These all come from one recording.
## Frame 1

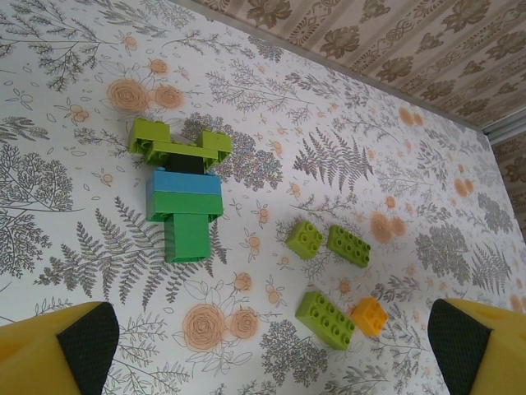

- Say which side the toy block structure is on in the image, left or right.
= left
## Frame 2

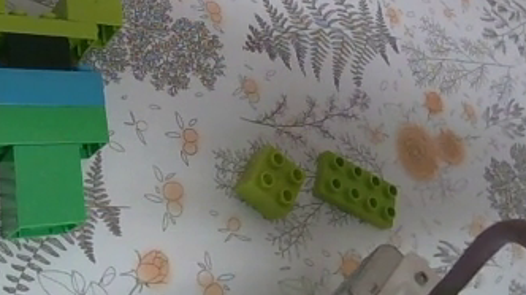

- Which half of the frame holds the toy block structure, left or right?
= right
